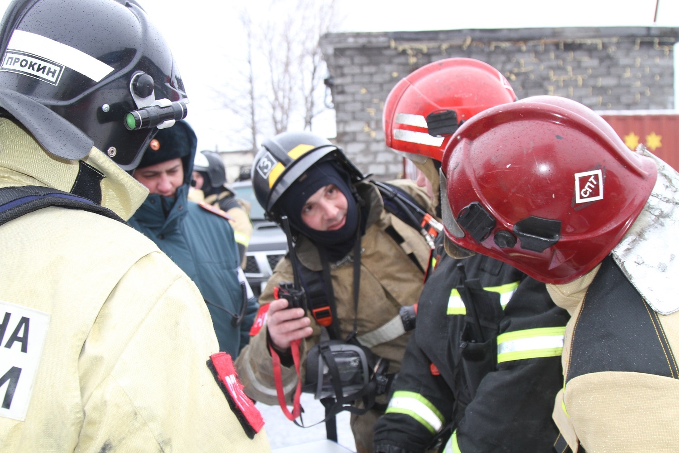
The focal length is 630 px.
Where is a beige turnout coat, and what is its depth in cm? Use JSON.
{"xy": [375, 292], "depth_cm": 159.6}
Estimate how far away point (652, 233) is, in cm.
92.2
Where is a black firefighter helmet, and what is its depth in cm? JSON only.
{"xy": [291, 164], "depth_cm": 161.6}
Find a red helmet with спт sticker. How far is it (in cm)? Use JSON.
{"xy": [543, 187], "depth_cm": 95.5}
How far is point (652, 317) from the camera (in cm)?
85.0
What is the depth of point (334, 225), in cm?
161.5
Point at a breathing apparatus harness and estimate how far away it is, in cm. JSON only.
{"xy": [338, 354], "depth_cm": 146.9}
